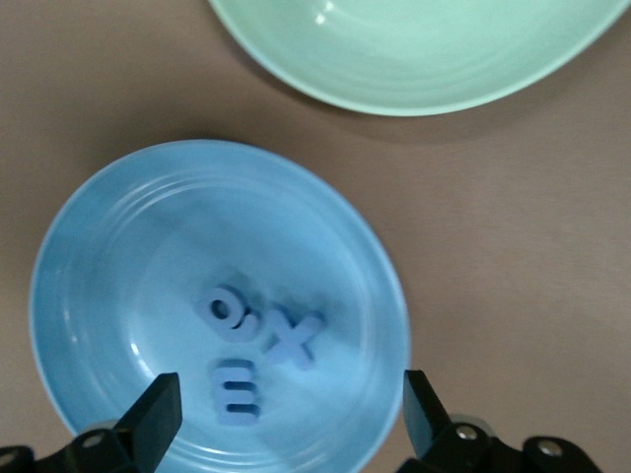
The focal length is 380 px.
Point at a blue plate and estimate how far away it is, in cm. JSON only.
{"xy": [108, 247], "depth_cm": 21.4}
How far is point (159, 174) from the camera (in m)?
0.196
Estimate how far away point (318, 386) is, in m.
0.214
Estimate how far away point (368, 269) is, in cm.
19.5
